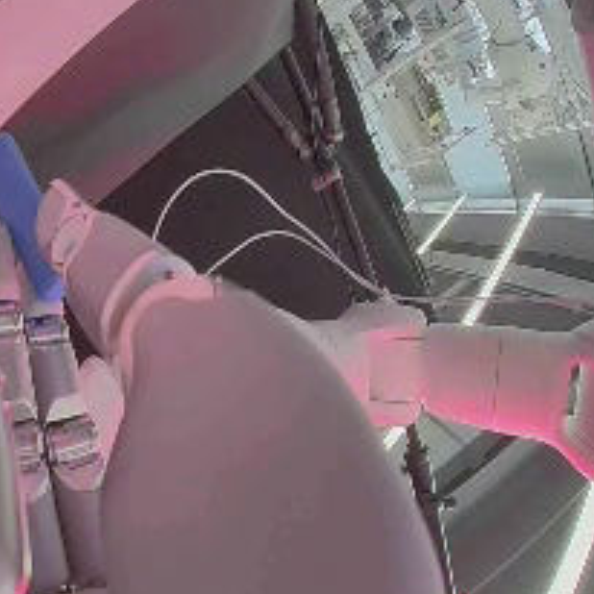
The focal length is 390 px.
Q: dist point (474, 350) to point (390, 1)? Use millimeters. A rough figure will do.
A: 3343 millimeters
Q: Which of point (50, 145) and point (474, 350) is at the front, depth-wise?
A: point (50, 145)
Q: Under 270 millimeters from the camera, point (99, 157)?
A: no
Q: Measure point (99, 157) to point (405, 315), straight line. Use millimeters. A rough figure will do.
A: 389 millimeters
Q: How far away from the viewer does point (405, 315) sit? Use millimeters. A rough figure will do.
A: 464 millimeters
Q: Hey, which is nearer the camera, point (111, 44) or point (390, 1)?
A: point (111, 44)
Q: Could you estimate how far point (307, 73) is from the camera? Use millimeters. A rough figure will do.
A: 682 millimeters
